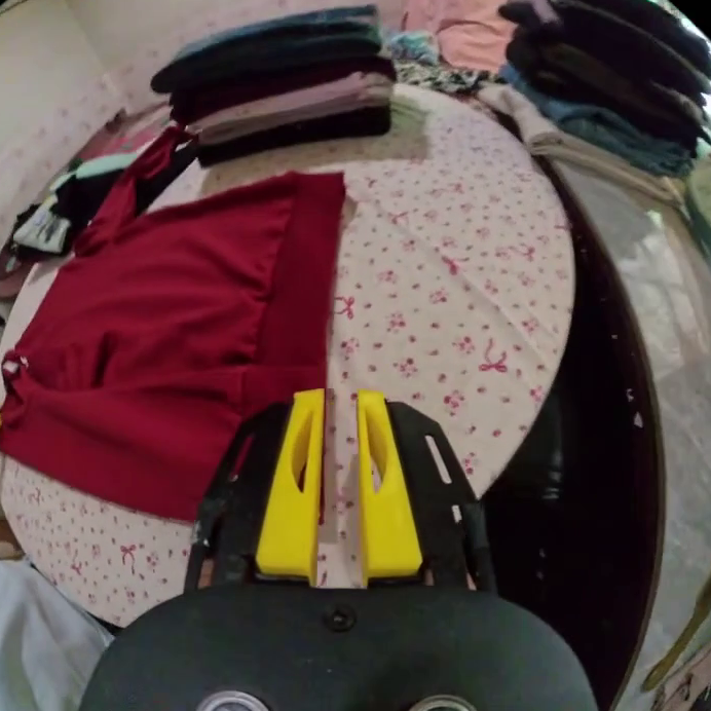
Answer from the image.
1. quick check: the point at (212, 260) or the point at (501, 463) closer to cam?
The point at (501, 463)
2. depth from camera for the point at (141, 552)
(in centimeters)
18.9 centimeters
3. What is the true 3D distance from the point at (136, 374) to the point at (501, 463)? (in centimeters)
37.9 centimeters
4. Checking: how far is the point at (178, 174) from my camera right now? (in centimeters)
47.6 centimeters
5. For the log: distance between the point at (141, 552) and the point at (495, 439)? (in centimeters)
35.0 centimeters
